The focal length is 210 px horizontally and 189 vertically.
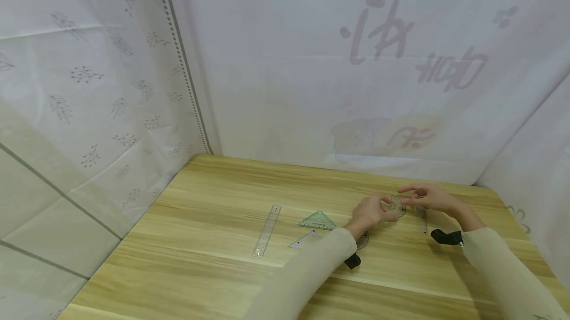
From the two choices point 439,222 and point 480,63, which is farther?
point 439,222

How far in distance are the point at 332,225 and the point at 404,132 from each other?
0.35m

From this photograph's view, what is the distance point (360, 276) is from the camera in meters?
0.45

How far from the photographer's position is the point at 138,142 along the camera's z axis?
1.634ft

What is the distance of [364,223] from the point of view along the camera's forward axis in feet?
1.47

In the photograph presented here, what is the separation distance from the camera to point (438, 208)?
49.0cm

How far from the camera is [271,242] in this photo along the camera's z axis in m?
0.51

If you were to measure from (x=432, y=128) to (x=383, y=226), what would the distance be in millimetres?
326

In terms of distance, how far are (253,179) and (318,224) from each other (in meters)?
0.25

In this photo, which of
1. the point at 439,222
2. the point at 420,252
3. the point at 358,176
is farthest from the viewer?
the point at 358,176

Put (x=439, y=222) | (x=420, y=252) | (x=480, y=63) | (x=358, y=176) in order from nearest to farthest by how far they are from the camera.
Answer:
(x=480, y=63) → (x=420, y=252) → (x=439, y=222) → (x=358, y=176)

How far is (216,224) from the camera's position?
1.768 ft

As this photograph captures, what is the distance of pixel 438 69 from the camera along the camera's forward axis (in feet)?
1.50

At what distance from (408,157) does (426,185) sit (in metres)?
0.11

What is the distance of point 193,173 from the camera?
663 millimetres

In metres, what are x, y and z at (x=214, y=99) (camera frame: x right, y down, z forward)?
(-0.205, -0.180, 0.558)

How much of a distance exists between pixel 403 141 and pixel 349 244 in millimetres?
386

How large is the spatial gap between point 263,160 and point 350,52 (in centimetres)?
42.9

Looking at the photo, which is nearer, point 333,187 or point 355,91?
point 355,91

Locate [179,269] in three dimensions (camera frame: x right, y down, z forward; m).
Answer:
(-0.245, 0.269, 0.456)

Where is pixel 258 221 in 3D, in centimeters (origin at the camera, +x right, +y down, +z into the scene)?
(-8.6, 18.0, 55.0)

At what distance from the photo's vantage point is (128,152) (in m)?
0.47

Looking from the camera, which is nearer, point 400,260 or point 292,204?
point 400,260
